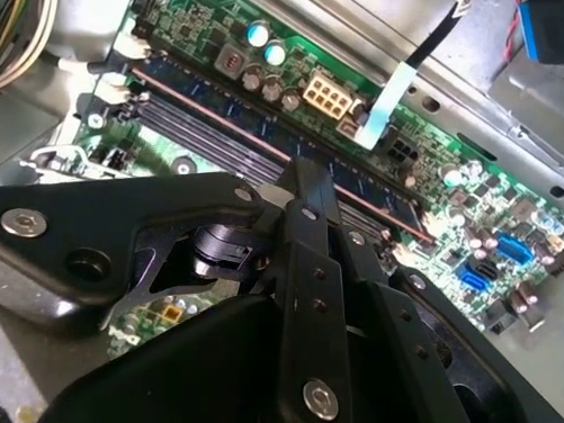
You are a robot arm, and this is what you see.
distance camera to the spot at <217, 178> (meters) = 0.11
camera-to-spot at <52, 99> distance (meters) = 0.20
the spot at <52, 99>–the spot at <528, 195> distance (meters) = 0.23
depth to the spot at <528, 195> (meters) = 0.21
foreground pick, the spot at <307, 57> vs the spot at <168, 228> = spot at <168, 228>
